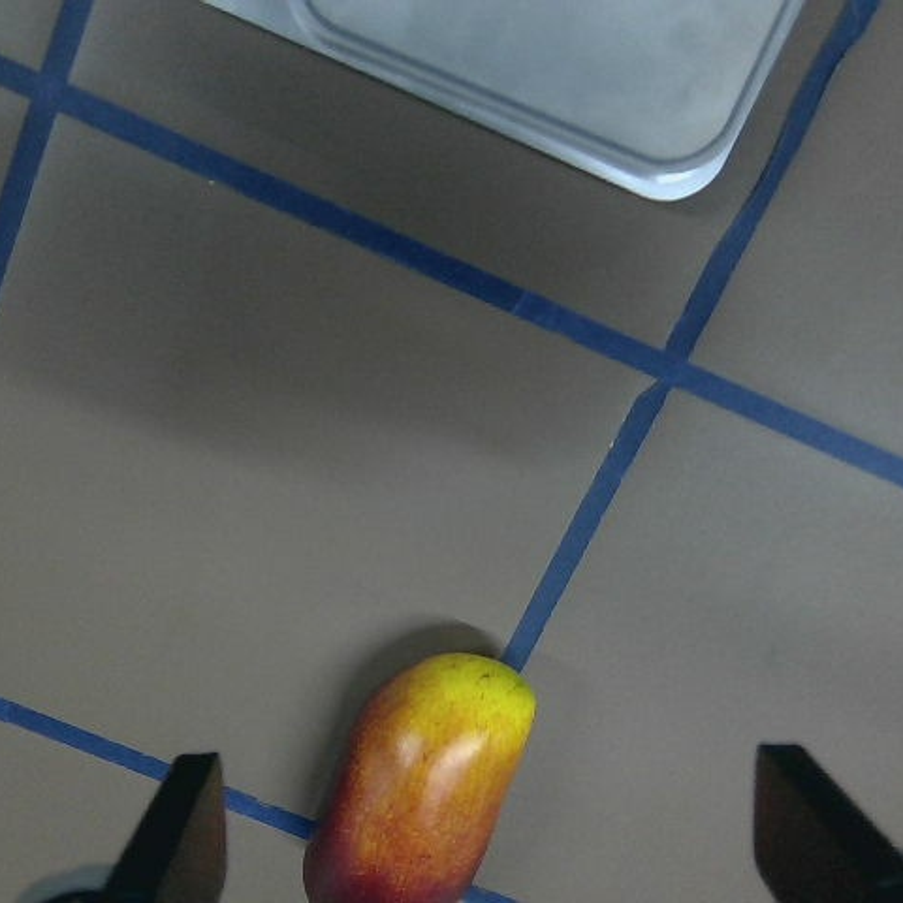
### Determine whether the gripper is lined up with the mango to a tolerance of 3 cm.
No.

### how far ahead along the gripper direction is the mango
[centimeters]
13.3 cm.

